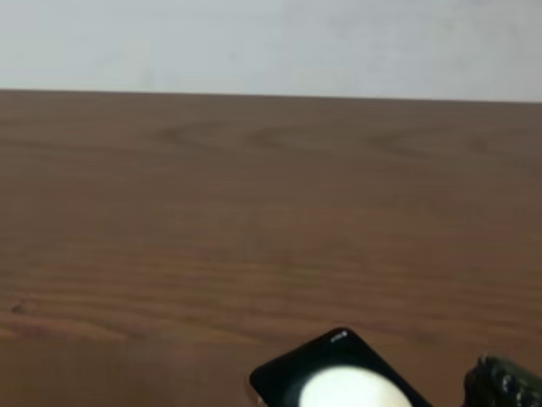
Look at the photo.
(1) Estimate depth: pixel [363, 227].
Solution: 43 centimetres
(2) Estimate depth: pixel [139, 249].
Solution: 38 centimetres
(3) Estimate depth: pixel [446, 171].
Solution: 51 centimetres
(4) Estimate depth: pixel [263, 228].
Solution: 42 centimetres
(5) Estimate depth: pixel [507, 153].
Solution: 55 centimetres
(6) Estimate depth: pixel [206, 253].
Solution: 39 centimetres
